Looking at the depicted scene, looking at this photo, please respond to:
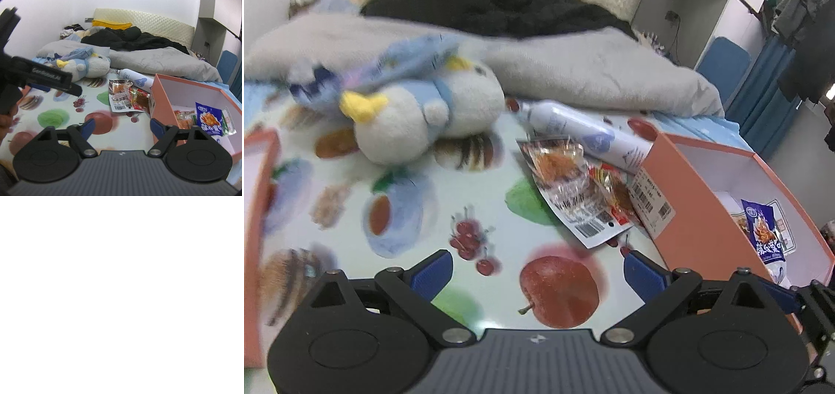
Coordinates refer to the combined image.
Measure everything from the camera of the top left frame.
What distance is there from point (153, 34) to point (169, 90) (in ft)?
5.449

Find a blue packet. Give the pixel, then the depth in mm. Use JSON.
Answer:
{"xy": [209, 119], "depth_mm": 233}

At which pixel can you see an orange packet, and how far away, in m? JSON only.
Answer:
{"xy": [183, 119], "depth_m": 0.317}

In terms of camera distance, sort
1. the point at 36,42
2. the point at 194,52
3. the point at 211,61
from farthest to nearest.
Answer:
the point at 194,52, the point at 211,61, the point at 36,42

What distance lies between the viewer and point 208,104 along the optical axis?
1.315ft

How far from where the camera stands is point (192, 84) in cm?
36.0

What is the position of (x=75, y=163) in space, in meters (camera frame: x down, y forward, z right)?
(0.035, 0.045, -0.023)

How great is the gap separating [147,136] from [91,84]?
0.313 m

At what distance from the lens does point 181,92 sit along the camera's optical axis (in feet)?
1.251

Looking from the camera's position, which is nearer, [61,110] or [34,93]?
[61,110]

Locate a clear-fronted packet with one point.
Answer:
[118,96]

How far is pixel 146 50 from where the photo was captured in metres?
0.719

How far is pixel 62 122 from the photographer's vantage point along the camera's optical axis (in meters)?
0.283

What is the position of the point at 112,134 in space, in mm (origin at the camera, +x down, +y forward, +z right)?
(107, 281, -25)

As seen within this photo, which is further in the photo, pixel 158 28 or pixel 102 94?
pixel 158 28

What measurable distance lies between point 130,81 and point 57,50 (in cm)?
55.6

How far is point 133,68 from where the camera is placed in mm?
595

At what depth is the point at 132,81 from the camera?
47.0 centimetres

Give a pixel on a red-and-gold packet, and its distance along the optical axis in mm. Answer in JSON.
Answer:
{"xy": [139, 100], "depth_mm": 386}

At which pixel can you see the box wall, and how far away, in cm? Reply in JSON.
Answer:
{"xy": [162, 105], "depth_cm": 25.3}

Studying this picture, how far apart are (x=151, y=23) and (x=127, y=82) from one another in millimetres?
1675

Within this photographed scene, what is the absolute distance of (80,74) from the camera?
436 millimetres
